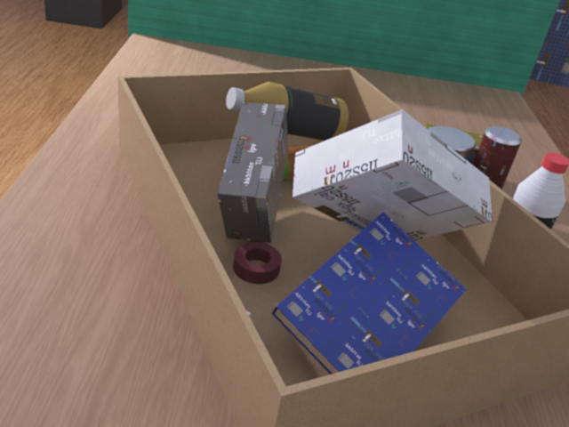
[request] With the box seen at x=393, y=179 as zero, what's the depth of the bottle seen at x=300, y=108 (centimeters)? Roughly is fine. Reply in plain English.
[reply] by 21 cm
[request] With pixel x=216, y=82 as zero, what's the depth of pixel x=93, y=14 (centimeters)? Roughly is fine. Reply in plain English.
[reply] by 260 cm
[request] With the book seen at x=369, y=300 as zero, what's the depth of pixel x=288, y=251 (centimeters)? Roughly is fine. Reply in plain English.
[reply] by 15 cm
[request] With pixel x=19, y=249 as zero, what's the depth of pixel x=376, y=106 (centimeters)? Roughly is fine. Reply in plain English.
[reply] by 26 cm
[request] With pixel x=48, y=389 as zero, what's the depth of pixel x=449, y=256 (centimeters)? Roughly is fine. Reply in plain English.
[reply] by 26 cm
